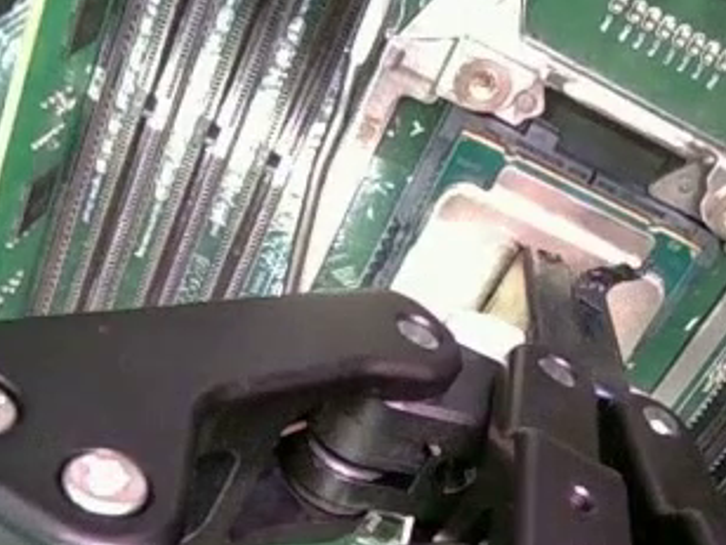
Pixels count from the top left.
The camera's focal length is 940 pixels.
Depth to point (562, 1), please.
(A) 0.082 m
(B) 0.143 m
(B)
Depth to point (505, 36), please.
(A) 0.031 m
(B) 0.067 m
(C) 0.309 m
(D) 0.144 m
(D)
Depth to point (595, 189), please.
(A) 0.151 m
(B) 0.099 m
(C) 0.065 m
(A)
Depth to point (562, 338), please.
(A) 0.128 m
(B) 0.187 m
(A)
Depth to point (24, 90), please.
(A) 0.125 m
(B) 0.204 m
(A)
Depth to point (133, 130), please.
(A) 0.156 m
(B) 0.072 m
(A)
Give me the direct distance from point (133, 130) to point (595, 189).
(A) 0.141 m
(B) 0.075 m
(B)
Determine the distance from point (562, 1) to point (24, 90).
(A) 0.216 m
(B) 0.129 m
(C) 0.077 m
(C)
